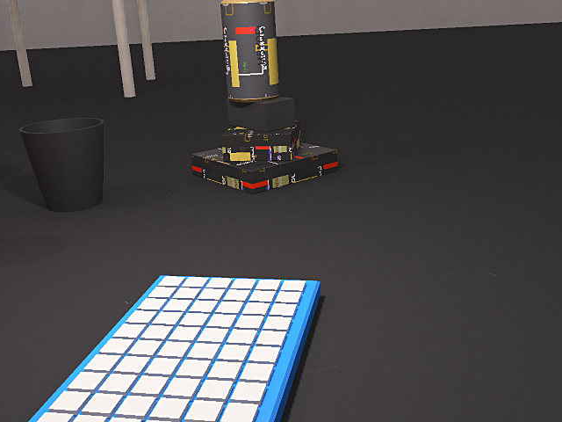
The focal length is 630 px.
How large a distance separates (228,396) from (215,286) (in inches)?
5.41

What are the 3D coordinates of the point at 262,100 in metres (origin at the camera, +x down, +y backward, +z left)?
(-0.137, -0.782, 0.023)

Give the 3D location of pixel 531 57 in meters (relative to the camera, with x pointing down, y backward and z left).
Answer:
(-0.508, -2.059, -0.832)

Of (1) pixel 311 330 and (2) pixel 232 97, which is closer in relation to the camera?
(1) pixel 311 330

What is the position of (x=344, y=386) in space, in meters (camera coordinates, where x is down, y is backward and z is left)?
(0.103, -0.369, -0.038)

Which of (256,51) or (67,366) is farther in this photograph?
(256,51)

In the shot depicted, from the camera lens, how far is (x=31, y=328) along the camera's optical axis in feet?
1.51

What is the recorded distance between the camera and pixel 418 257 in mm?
543

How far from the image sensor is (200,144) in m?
1.03

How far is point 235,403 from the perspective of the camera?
332 mm

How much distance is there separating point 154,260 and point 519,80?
1.27 meters

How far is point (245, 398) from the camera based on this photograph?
33.5 cm

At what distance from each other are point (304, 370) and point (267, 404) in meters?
0.06

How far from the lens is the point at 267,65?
770 millimetres

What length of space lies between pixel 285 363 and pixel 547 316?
19.3 centimetres

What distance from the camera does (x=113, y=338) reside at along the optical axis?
405mm

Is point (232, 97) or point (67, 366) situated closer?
point (67, 366)

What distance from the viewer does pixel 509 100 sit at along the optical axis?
1.28 metres

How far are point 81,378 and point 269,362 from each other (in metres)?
0.11

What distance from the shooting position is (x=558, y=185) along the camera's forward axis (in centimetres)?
71.9

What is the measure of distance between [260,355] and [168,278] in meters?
0.14
